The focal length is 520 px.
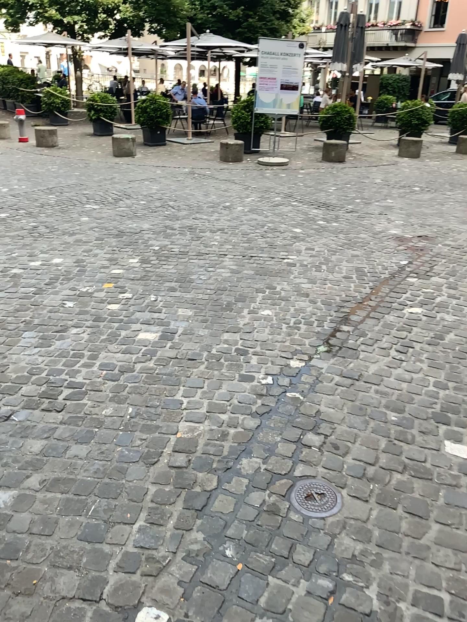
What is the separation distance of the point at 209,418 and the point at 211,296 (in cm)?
159

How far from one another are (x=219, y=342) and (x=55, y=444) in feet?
4.13

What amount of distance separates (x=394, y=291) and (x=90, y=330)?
2370 mm

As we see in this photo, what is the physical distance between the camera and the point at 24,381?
2.81m

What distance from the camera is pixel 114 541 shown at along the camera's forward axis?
180 centimetres

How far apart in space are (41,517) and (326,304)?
102 inches

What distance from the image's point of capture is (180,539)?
182cm

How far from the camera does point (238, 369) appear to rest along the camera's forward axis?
9.72 feet

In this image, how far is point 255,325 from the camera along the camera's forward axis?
11.5ft

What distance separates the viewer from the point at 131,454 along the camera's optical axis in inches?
88.3

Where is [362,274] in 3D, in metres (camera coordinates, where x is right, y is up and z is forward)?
(1.12, 0.26, 4.48)

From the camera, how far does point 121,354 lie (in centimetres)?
309

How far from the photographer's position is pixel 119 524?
1.87m

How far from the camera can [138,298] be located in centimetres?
392

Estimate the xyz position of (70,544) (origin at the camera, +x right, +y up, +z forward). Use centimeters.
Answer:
(-56, -83, 178)

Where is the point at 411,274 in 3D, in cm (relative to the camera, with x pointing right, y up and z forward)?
(154, 26, 448)

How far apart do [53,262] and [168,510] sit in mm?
3277
